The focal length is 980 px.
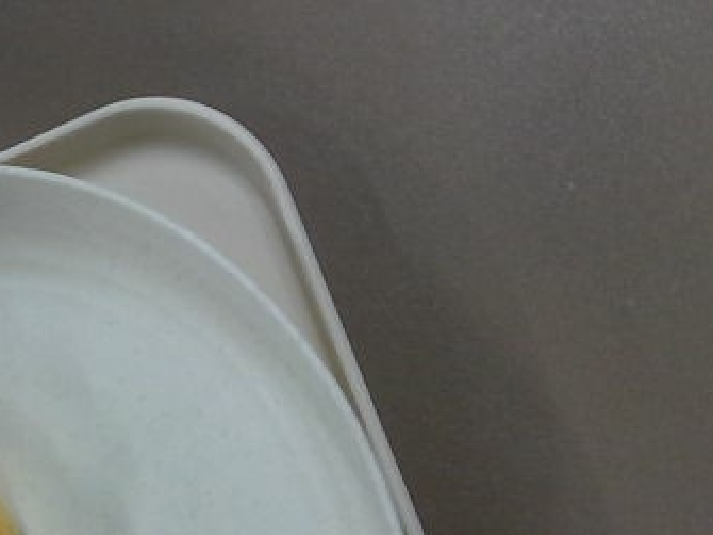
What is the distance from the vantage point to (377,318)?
223 millimetres

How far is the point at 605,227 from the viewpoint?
0.721 ft

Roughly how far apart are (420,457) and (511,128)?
0.075 m

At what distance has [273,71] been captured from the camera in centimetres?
23.2

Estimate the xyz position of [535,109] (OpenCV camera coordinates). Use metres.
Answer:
(0.040, -0.035, 0.224)

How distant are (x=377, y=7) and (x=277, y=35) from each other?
0.081 ft

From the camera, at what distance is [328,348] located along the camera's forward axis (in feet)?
0.708

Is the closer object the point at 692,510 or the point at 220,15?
the point at 692,510

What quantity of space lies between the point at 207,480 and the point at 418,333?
0.182 feet

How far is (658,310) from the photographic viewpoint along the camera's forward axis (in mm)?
217

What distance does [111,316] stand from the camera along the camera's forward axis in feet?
0.710

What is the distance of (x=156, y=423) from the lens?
21.4cm

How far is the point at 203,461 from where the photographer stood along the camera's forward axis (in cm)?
21.2

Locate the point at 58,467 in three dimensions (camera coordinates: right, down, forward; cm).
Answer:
(-6.6, 4.4, 21.5)

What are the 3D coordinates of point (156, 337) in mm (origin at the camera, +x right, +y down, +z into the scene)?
(-44, 16, 215)

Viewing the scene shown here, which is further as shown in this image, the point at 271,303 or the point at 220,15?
the point at 220,15

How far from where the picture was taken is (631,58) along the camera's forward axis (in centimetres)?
22.3

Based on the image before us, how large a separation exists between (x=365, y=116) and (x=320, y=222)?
0.088 feet

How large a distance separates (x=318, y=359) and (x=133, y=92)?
0.083 m

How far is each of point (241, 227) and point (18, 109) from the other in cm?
6.7
